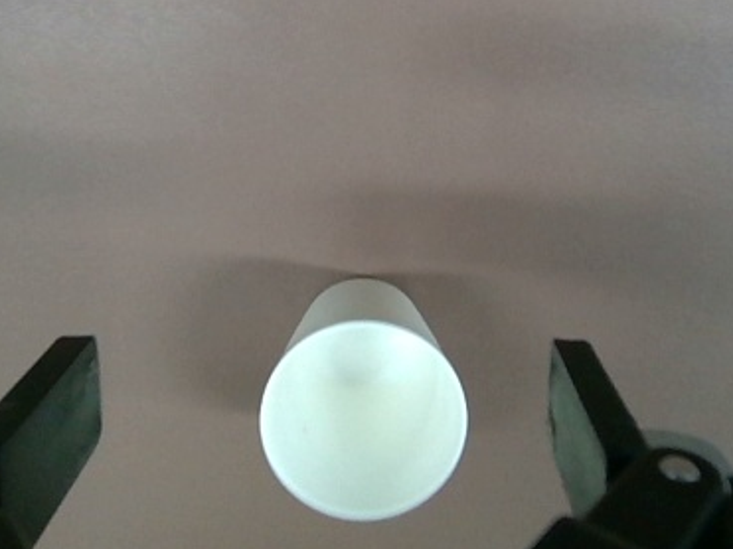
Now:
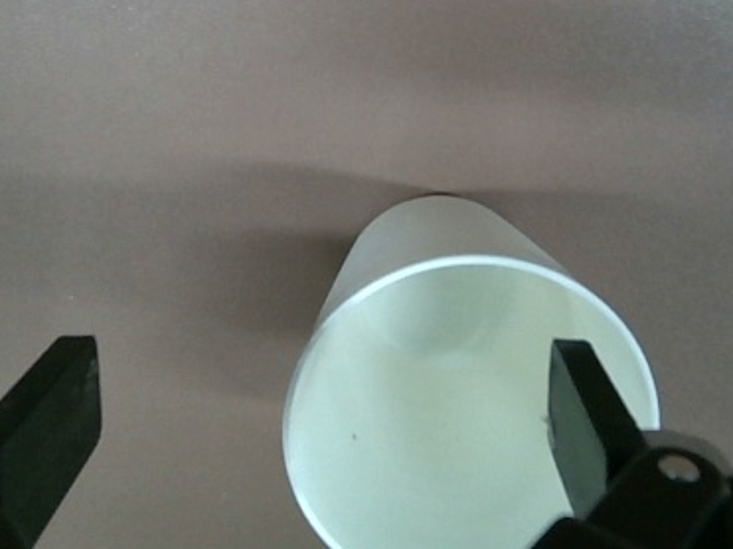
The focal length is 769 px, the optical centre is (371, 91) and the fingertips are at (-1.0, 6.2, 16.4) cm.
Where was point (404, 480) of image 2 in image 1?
[336, 458]
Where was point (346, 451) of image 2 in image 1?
[300, 439]
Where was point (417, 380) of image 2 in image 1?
[348, 400]
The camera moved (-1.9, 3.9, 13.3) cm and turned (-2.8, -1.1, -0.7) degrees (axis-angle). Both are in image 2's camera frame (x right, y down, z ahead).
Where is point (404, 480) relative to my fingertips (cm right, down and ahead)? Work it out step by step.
Match in image 1: (336, 458)
Lens distortion: small
With the camera's turn undone = (336, 458) rotated by (2.8, 1.1, 0.7) degrees = (347, 412)
Disparity in y = 412 - 480 = -68 px
Pixels from centre = 412 - 91 = 321 px
Depth = (focal length × move down - pixels from centre × move ahead) / disparity = (769 × 3.9 - 321 × 13.3) / (-68) = (2999.1 - 4269.3) / (-68) = -1270.2 / (-68) = 18.7 cm
Right of the camera = (x - centre x) × depth / focal length = (404 - 371) × 18.7 / 769 = 0.8 cm
Down from the camera = (y - centre y) × depth / focal length = (480 - 91) × 18.7 / 769 = 9.5 cm
From the fingertips = (right, down, depth) - fingertips = (0.8, 9.5, 18.7) - (-1.0, 6.2, 16.4) = (1.8, 3.3, 2.3) cm
If I closed now, would that point be between the fingertips? no
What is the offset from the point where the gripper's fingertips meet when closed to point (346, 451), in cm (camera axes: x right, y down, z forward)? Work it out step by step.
Match in image 1: (300, 439)
Lens distortion: small
With the camera's turn undone = (300, 439) rotated by (2.8, 1.1, 0.7) degrees = (312, 393)
Disparity in y = 393 - 451 = -58 px
Pixels from centre = 393 - 91 = 302 px
Depth = (focal length × move down - pixels from centre × move ahead) / disparity = (769 × 3.9 - 302 × 13.3) / (-58) = (2999.1 - 4016.6) / (-58) = -1017.5 / (-58) = 17.5 cm
Right of the camera = (x - centre x) × depth / focal length = (346 - 371) × 17.5 / 769 = -0.6 cm
Down from the camera = (y - centre y) × depth / focal length = (451 - 91) × 17.5 / 769 = 8.2 cm
From the fingertips = (right, down, depth) - fingertips = (-0.6, 8.2, 17.5) - (-1.0, 6.2, 16.4) = (0.4, 2.0, 1.1) cm
If I closed now, would that point be between the fingertips? no
